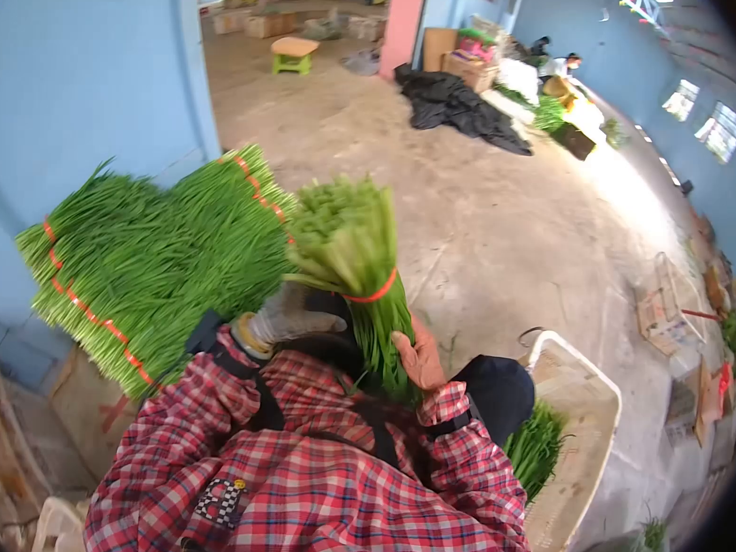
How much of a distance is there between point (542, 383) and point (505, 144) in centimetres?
179.8

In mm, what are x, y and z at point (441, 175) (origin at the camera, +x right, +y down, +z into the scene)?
(415, -550, 1503)

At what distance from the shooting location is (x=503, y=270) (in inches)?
48.71

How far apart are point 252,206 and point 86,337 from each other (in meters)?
0.693

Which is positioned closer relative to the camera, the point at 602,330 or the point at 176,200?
the point at 176,200

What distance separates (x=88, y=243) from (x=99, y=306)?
0.179 metres

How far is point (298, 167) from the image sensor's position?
1.456 metres

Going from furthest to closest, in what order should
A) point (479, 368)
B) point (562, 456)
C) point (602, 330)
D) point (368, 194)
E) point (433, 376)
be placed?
1. point (602, 330)
2. point (562, 456)
3. point (479, 368)
4. point (433, 376)
5. point (368, 194)

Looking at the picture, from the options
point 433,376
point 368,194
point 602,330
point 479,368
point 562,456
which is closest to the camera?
point 368,194

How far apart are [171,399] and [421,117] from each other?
2064 mm

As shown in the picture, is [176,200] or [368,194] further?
[176,200]

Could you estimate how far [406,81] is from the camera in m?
2.044

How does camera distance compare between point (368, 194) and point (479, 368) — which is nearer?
point (368, 194)

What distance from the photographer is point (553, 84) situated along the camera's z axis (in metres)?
2.979

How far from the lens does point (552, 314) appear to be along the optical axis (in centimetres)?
115.5

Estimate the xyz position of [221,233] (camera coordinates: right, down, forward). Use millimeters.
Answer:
(-456, -132, 818)

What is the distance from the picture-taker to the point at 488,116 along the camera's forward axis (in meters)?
1.940

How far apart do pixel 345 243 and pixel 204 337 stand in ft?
0.789

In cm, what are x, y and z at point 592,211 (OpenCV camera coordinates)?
(170.3, -44.4, 165.5)

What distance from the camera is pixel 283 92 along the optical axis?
185.5 cm

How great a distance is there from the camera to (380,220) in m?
0.262

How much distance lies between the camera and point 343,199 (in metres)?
0.260

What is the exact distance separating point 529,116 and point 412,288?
2815mm
